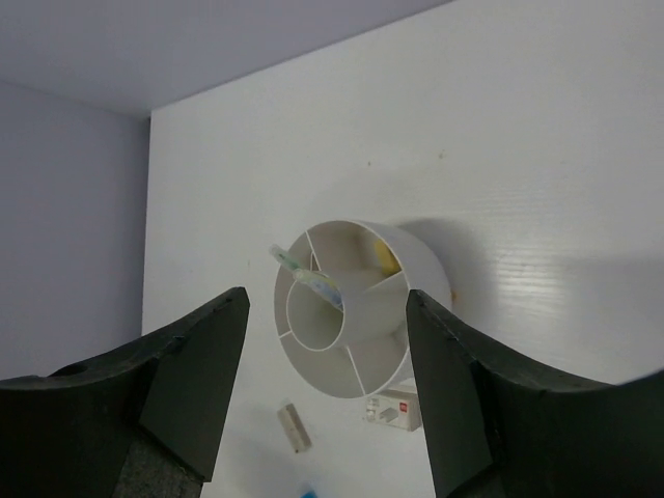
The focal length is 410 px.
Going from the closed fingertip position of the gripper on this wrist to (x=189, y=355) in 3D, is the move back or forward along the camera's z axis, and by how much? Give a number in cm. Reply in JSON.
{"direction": "back", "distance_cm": 5.5}

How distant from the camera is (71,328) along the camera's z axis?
27.37 inches

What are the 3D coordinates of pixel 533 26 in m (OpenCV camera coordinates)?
(0.159, -0.181, 0.332)

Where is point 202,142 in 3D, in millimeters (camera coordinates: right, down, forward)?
(-214, -160, 627)

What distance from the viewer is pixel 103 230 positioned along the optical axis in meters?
0.733

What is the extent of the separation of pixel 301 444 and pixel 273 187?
12.36 inches

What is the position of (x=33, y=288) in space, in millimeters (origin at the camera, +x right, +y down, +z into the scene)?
(-500, 70, 654)

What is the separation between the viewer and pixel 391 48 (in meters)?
0.417

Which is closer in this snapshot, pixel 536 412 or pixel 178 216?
pixel 536 412

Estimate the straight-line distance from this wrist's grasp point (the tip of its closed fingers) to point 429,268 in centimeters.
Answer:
19.4

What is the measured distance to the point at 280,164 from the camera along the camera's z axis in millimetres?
517

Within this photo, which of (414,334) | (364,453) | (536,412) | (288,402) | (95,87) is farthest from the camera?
(95,87)

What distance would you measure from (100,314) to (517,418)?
2.704ft

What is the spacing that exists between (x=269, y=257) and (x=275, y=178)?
0.101 m

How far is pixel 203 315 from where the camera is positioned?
0.111 meters

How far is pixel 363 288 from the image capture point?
31.9cm

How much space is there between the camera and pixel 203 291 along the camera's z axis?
0.613m

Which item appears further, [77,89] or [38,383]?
[77,89]

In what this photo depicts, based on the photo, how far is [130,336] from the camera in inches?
30.36

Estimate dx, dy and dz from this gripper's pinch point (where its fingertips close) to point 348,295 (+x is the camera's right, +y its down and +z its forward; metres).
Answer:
(0.011, 0.017, 0.154)

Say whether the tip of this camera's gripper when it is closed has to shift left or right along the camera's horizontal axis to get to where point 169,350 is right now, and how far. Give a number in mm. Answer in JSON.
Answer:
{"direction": "left", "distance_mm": 31}

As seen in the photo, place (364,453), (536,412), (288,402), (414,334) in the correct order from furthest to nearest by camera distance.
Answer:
(288,402)
(364,453)
(414,334)
(536,412)

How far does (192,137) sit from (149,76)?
0.105 meters

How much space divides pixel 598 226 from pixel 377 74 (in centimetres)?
26.0

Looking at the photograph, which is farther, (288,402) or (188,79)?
(188,79)

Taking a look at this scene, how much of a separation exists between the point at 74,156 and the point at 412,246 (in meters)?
0.651

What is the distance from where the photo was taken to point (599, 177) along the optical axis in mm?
300
